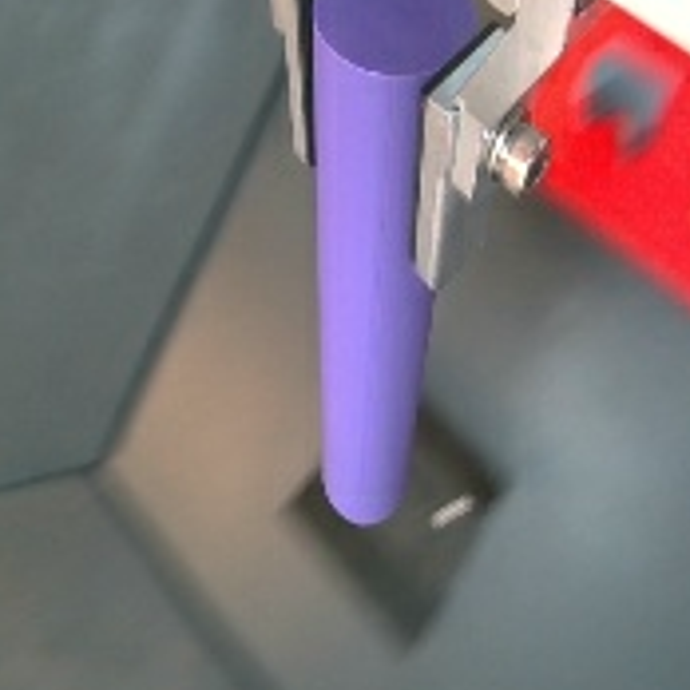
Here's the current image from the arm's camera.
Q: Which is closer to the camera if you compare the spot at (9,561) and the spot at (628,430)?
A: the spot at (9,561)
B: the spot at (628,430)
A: B
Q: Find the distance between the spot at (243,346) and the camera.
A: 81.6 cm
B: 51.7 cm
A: B
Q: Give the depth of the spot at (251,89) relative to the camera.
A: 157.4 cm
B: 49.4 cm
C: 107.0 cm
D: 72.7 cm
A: B
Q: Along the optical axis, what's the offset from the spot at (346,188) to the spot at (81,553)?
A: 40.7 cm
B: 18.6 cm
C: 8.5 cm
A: A
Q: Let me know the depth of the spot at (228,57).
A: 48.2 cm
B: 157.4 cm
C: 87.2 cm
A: A
